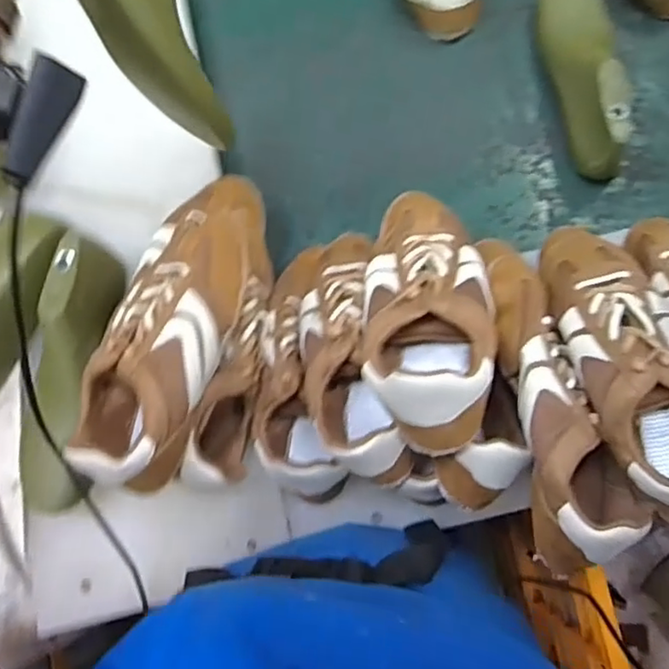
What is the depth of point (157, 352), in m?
0.51
